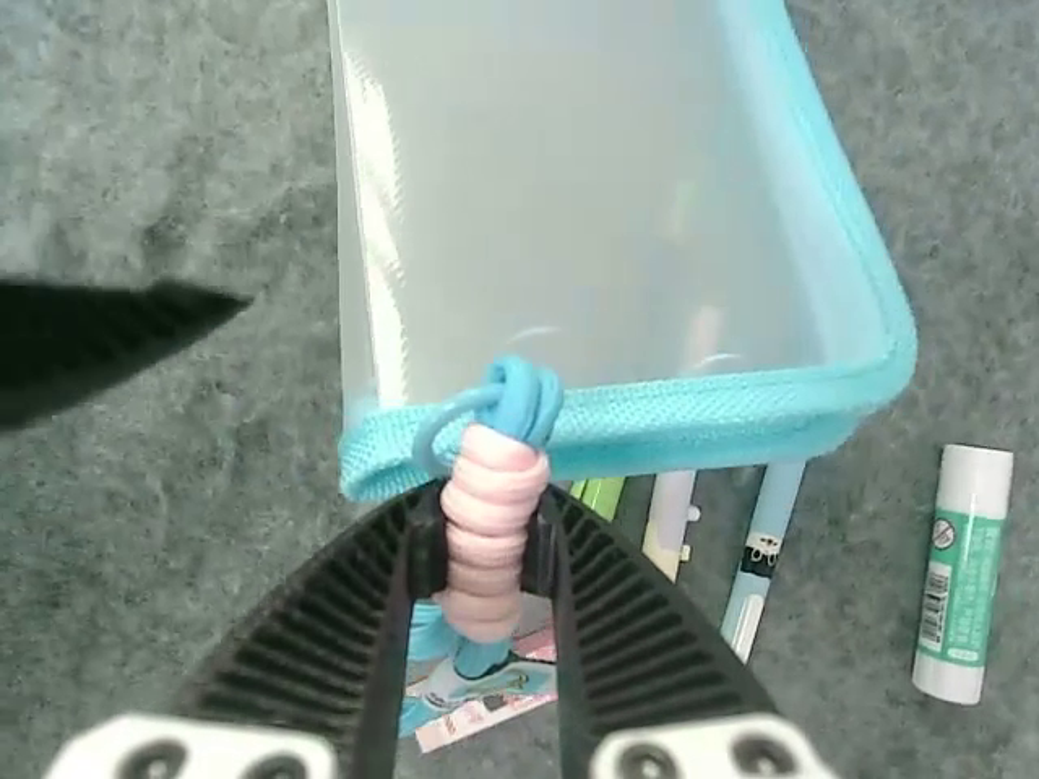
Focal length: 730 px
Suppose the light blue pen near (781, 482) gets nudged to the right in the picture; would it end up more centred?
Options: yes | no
no

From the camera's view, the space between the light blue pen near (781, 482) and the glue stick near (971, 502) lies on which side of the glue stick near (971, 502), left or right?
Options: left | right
left

